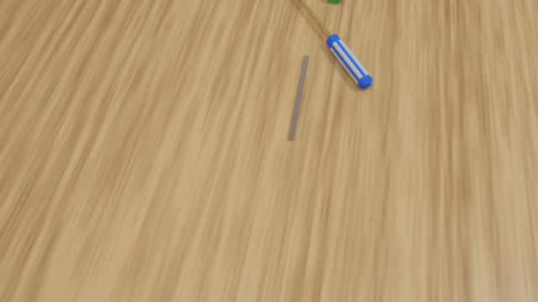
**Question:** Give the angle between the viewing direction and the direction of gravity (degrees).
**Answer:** 35°

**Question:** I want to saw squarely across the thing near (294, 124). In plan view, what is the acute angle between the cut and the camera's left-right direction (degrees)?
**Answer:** 10°

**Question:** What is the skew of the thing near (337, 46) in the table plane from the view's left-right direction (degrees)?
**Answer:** 65°

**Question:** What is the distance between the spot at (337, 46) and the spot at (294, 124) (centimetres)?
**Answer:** 7.5 cm

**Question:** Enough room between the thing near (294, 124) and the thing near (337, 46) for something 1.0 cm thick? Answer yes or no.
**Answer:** Yes

